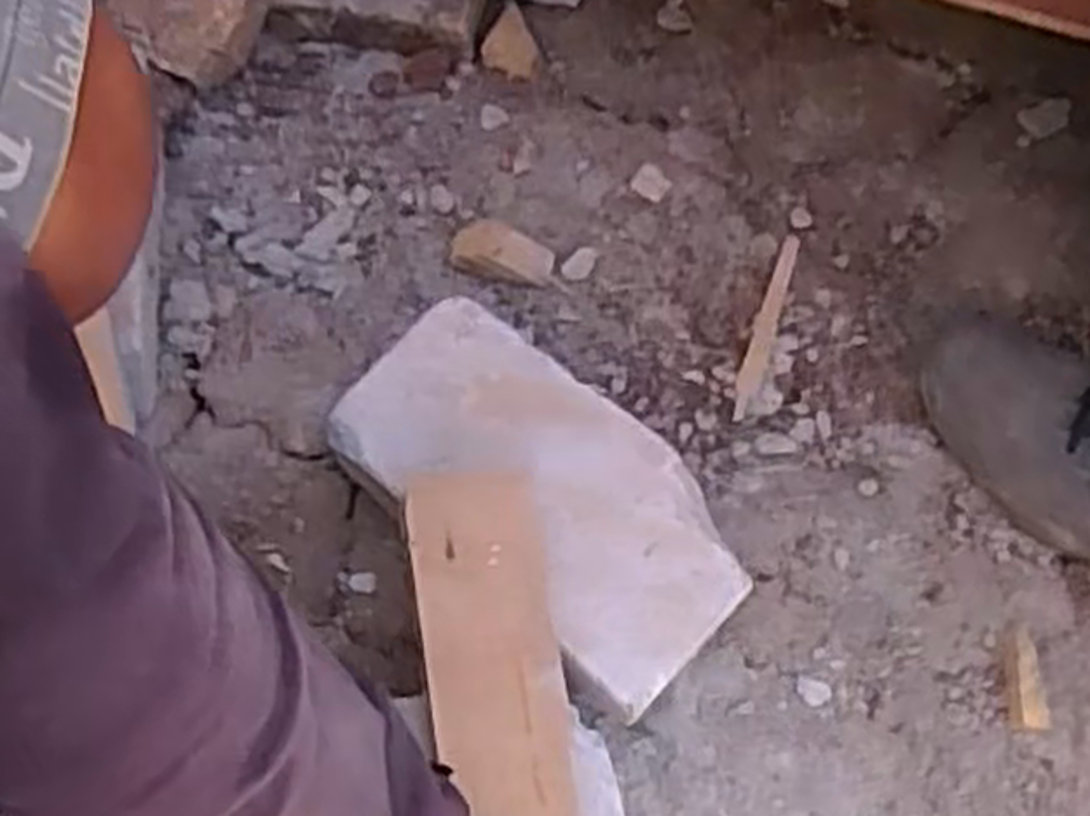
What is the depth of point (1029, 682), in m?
0.655
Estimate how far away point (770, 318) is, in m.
0.732
